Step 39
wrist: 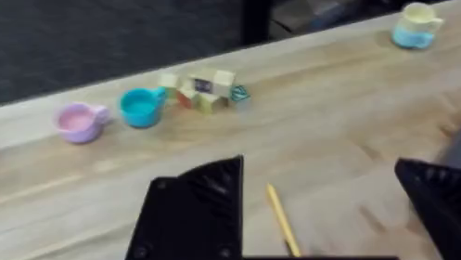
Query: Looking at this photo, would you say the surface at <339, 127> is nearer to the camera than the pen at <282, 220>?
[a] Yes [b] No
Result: b
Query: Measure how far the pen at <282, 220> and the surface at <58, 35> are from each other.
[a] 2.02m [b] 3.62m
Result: a
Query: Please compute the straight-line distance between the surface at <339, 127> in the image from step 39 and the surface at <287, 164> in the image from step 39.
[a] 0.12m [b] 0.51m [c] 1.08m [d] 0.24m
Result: a
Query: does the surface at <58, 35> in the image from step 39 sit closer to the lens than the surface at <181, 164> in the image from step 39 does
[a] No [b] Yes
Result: a
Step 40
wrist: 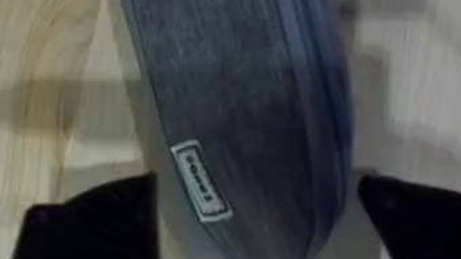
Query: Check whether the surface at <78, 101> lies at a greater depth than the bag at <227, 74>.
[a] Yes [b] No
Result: a
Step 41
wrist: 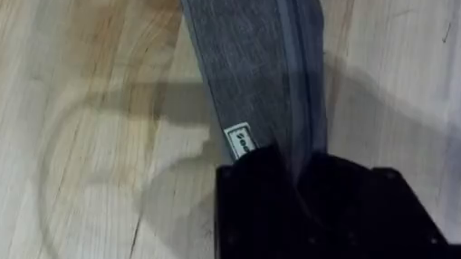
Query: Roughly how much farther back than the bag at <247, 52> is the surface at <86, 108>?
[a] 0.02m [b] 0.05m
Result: b
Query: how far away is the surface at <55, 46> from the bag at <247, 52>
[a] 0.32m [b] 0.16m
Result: b
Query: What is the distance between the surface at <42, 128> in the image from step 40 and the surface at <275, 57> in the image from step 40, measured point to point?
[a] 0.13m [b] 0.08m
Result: a
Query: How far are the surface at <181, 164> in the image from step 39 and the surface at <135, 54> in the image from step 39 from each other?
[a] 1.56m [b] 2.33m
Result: a
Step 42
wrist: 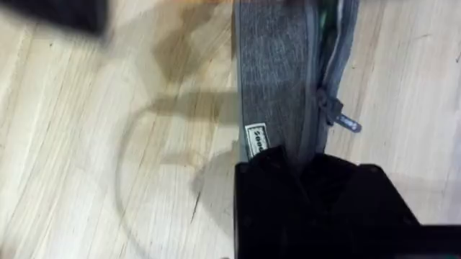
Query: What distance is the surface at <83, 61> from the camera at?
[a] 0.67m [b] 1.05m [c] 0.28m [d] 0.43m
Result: c
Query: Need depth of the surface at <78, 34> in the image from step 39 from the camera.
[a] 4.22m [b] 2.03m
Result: b
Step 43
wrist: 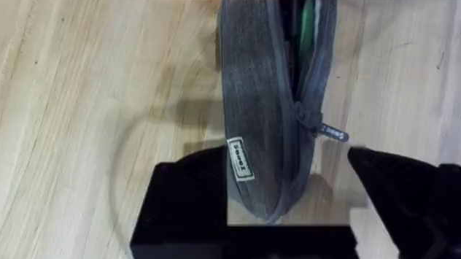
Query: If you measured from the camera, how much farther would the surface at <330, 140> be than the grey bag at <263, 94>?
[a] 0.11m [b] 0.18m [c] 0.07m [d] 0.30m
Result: c
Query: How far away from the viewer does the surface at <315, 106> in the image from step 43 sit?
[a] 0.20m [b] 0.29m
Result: a
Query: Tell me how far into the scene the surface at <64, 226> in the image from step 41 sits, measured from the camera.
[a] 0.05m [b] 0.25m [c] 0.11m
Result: b
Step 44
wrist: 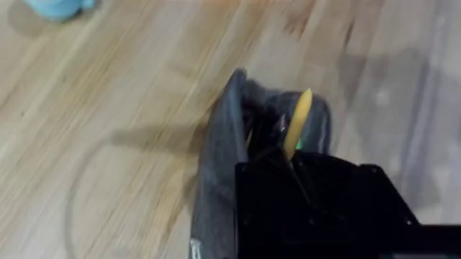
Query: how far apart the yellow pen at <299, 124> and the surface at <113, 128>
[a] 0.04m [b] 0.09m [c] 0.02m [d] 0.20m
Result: d
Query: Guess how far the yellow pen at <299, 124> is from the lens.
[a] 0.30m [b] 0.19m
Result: b
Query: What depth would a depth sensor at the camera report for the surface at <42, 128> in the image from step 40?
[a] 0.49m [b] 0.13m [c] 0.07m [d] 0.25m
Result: d
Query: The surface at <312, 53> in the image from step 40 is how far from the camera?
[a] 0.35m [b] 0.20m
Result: b
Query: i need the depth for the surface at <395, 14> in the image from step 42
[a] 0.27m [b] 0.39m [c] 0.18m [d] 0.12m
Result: a
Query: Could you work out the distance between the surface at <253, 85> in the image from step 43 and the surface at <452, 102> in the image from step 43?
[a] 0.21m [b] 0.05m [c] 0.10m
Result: a
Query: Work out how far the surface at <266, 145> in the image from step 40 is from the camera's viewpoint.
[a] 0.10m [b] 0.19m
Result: b
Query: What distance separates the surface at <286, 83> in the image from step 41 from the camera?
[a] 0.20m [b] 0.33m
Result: a
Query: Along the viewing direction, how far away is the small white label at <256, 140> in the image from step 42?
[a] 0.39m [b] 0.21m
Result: b
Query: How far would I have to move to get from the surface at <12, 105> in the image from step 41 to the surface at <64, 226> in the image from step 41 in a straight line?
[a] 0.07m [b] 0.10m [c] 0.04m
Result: b
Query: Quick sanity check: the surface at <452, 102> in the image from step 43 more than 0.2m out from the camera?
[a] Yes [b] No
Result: a
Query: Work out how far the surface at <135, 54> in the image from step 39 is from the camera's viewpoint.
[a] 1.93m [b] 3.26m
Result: a
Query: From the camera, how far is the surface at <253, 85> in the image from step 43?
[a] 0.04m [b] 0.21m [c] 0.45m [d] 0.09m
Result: b
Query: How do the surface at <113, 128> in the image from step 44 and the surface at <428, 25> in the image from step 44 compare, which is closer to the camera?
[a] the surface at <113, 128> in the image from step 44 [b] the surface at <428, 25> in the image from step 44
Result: a
